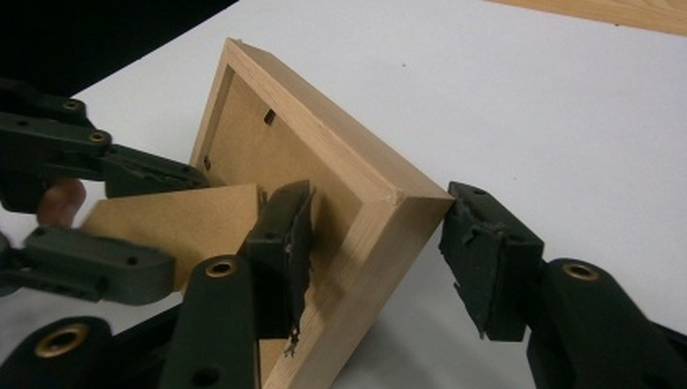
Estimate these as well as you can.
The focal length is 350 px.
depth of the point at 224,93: 0.159 meters.
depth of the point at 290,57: 0.334 meters.
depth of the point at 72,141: 0.131 meters.
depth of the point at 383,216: 0.074 meters.
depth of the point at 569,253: 0.163 meters.
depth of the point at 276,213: 0.078 meters.
